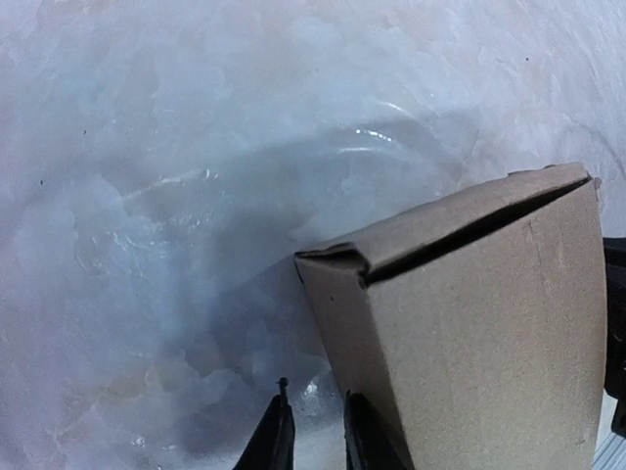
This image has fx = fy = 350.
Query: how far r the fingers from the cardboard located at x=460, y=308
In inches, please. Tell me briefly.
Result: Measured from the fingertips, the cardboard located at x=460, y=308 is 2.1 inches away.
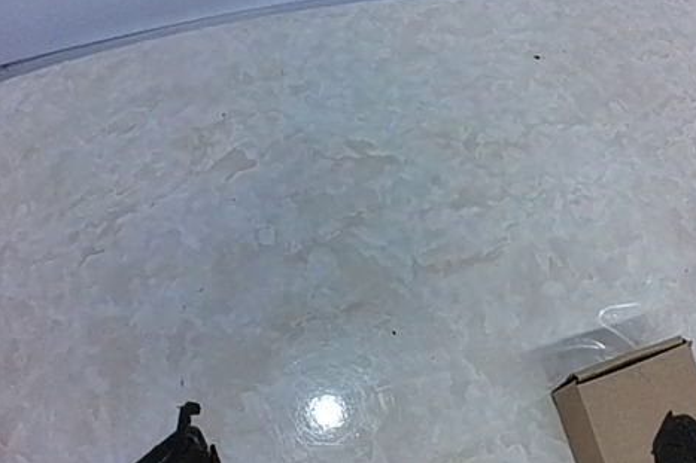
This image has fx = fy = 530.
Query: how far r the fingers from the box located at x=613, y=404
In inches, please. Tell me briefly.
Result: Measured from the fingertips, the box located at x=613, y=404 is 10.1 inches away.
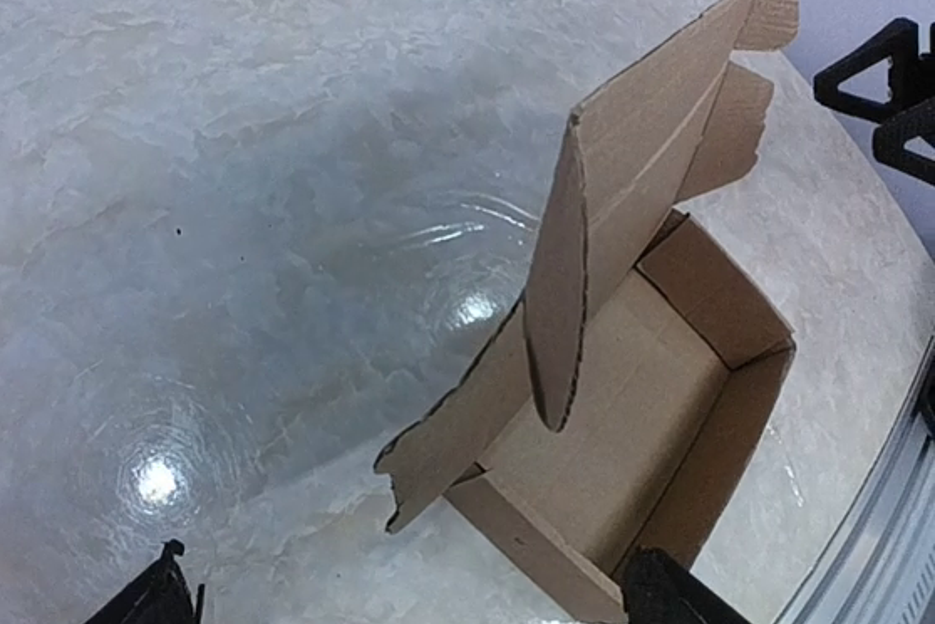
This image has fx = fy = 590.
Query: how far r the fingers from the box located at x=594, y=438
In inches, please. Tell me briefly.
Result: Measured from the fingertips, the box located at x=594, y=438 is 7.8 inches away.
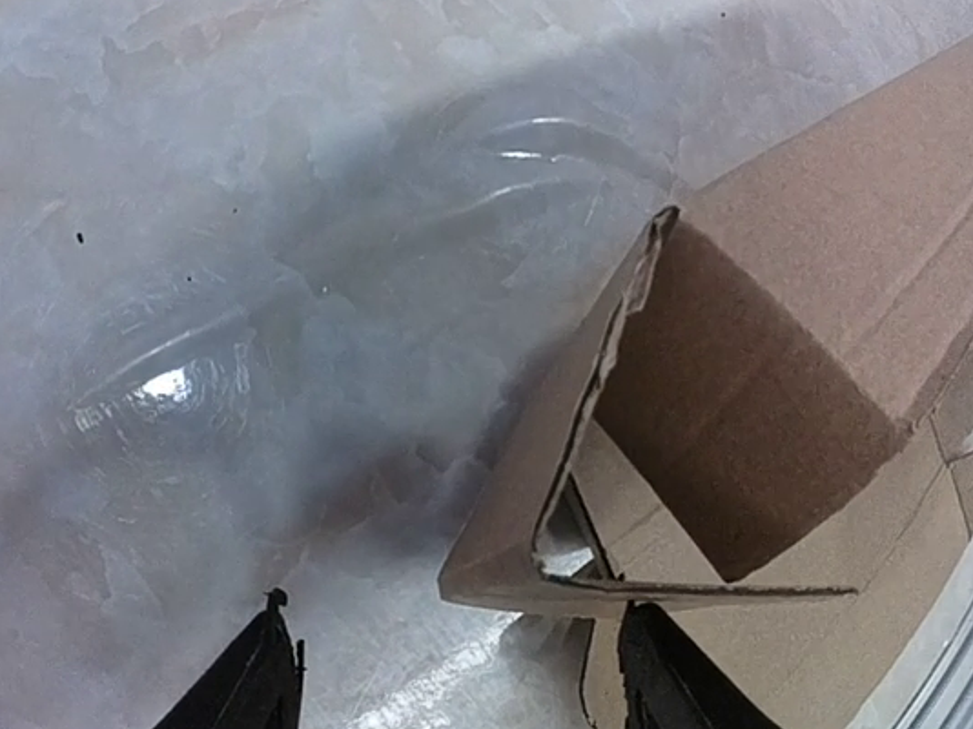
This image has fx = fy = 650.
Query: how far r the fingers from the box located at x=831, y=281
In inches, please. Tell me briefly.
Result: Measured from the fingertips, the box located at x=831, y=281 is 3.1 inches away.
